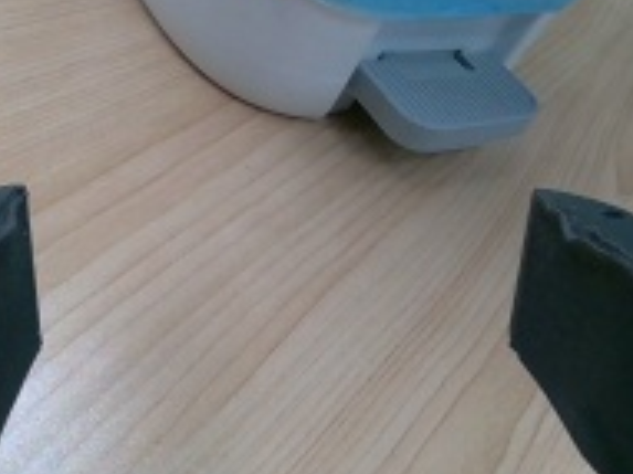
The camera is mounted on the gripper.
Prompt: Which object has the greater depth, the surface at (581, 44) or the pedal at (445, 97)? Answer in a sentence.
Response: The surface at (581, 44) is further.

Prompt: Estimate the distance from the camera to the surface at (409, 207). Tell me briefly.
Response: 26.2 cm, roughly.

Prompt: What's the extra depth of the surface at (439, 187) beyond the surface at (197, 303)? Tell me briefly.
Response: About 7.4 cm further away.

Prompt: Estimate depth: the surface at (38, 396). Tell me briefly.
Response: Maybe 16.6 cm.

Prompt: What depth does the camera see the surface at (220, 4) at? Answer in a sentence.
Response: It's about 24.3 cm away.

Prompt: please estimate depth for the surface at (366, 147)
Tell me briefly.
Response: Around 27.6 cm.

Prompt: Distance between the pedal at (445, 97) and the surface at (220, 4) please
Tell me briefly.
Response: Roughly 8.4 cm.

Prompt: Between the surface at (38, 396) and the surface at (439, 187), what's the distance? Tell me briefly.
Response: 16.7 cm

